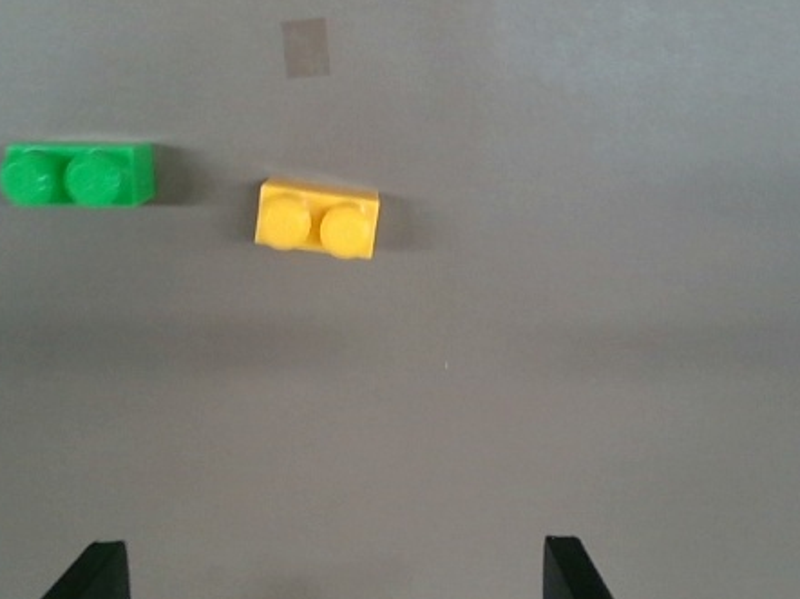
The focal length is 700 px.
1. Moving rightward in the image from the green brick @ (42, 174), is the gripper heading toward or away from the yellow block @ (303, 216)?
toward
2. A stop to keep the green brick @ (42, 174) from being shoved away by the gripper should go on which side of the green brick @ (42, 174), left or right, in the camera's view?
left
